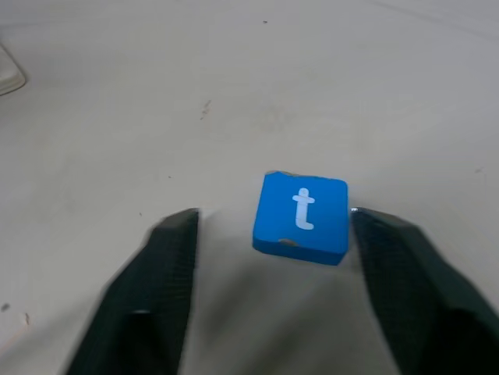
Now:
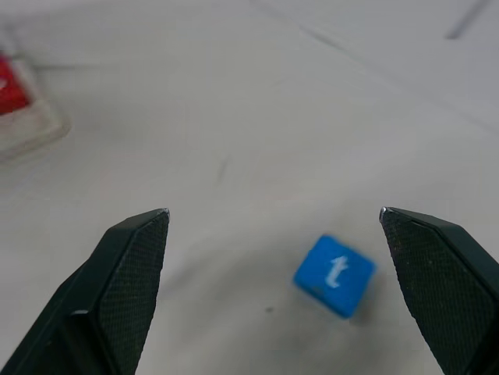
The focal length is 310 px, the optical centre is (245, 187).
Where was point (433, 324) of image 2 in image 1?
on the gripper
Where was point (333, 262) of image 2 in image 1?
moved
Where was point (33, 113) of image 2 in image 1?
out of view
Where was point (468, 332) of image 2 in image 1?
on the gripper
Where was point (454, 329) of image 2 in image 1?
on the gripper
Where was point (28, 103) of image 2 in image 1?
out of view
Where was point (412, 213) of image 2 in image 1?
on the gripper
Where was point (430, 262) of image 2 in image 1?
on the gripper
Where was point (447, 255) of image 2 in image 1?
on the gripper
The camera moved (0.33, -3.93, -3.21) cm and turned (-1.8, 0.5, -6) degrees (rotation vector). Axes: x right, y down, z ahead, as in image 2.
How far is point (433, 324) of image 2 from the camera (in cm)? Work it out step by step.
In image 1: it moves with the camera, so can't triangulate
Depth ≈ 7.4 cm
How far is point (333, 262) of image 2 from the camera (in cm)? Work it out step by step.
In image 1: it moved, so can't triangulate
Depth ≈ 14.0 cm
